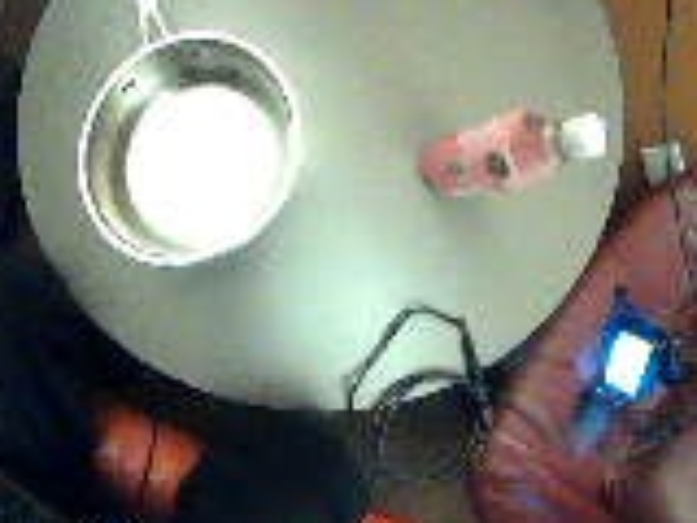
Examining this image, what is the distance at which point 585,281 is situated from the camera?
42.3 cm

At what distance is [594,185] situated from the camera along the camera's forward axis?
16.55 inches

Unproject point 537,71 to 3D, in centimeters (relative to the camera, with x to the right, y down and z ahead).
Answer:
(25.3, -29.0, 38.9)

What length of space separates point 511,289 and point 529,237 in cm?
7.9

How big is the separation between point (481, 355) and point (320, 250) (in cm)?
24.1

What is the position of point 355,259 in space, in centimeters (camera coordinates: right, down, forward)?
(0.6, -0.2, 36.2)

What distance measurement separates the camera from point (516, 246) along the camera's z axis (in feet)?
1.311

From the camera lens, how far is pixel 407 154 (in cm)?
36.8

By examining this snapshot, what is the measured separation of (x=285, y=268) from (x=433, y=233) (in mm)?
170

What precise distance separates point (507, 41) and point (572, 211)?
27.5 cm

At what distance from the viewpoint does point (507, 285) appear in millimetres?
398

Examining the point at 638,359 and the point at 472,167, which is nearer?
the point at 472,167

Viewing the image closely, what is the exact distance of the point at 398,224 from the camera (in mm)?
370

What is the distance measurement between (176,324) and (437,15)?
1.534ft

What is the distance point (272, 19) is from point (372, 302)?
336 mm

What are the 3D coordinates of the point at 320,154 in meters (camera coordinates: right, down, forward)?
(-0.033, -0.111, 0.351)

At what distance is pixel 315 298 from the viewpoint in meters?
0.356

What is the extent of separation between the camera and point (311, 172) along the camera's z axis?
35.0cm

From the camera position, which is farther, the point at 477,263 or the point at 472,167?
the point at 477,263

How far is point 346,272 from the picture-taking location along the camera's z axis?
0.360 meters
